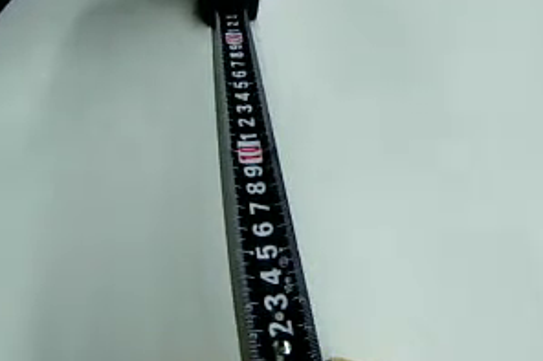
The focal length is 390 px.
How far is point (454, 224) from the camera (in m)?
0.16
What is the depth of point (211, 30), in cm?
25.5
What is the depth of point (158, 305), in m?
0.14
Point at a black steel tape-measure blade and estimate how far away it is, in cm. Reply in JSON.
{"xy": [277, 330], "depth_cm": 12.4}
